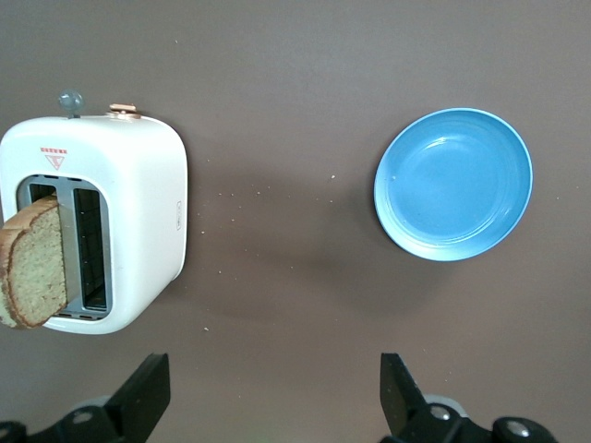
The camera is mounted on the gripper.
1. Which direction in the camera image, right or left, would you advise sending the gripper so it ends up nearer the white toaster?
left
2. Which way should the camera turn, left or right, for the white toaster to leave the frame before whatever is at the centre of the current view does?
right
